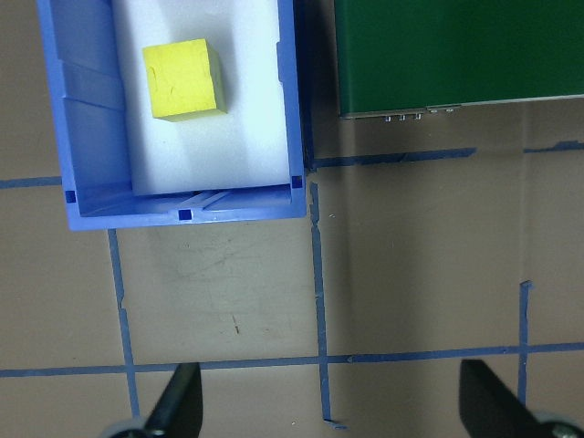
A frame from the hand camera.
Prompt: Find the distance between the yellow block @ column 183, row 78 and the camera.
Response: 38.0 centimeters.

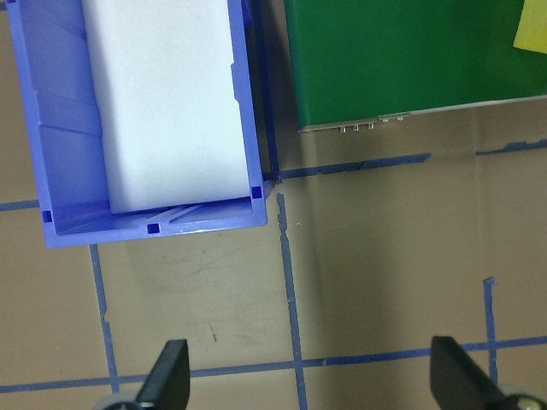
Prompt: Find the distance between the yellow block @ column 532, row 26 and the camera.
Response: 37.7 centimeters.

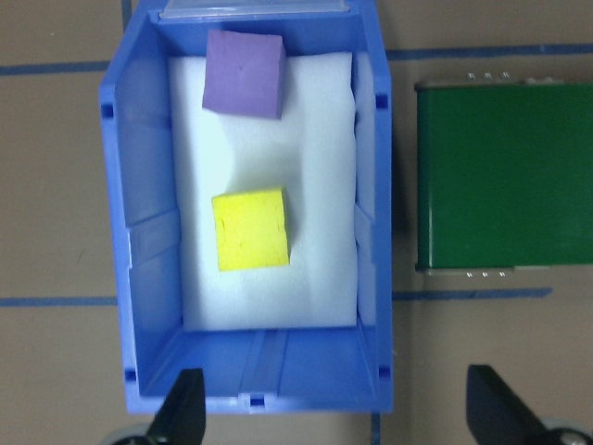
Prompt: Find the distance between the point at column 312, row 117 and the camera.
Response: 39.9 centimeters.

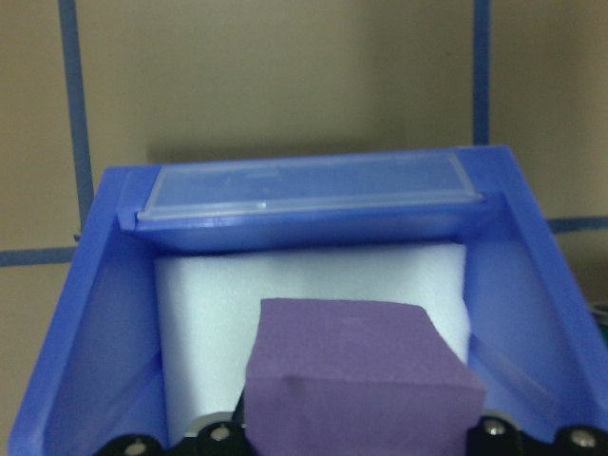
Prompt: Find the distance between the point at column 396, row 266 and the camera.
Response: 23.8 centimeters.

